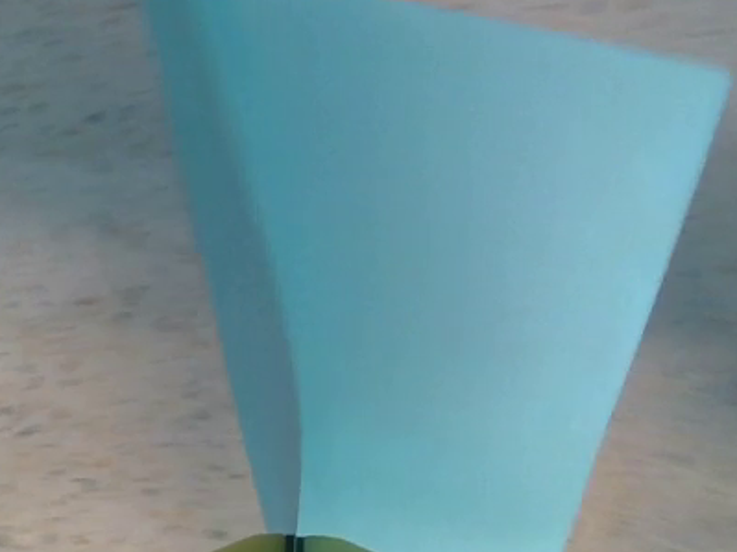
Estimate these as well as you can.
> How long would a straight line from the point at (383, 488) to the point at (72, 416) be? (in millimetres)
~97mm
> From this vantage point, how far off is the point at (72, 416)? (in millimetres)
~188mm
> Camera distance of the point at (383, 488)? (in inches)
~8.8in
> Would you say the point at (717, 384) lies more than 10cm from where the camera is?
Yes
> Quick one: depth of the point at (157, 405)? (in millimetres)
~198mm
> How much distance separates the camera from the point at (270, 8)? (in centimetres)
~21.8cm
